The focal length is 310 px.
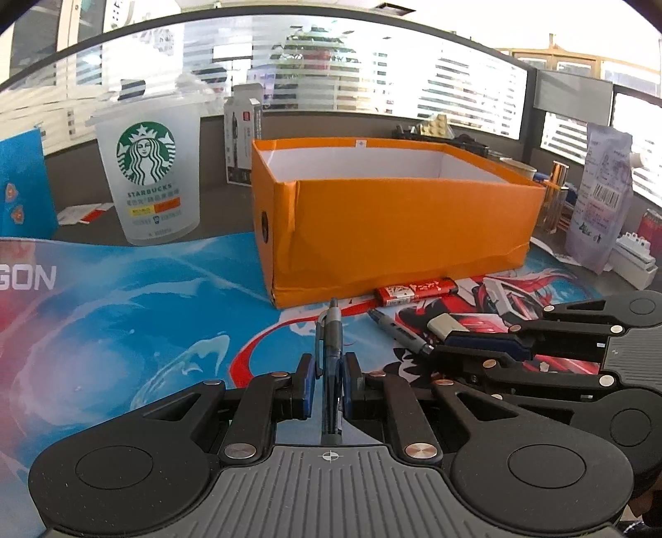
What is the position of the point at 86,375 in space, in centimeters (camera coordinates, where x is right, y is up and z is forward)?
(-18.0, -6.6, 16.6)

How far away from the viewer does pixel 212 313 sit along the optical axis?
23.6 cm

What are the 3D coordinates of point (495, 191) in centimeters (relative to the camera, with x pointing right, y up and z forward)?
(14.7, 8.5, 24.1)

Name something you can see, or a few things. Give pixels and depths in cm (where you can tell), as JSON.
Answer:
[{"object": "orange box", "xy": [397, 223], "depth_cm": 22.8}, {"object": "blue pen", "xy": [331, 331]}]

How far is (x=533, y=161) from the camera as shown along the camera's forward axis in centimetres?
63.9

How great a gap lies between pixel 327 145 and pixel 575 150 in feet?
2.010

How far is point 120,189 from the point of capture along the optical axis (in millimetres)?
281

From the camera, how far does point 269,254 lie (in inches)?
9.30

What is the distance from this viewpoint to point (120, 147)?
0.814ft

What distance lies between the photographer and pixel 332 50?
0.453m

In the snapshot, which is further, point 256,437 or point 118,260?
point 118,260

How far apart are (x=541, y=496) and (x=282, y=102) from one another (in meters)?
0.608

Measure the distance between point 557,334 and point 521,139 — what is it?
751 mm

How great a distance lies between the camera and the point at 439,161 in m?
0.424

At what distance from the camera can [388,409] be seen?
77mm

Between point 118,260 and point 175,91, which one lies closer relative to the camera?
point 118,260

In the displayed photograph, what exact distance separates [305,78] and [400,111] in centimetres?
20.5

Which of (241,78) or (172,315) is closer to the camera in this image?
(172,315)
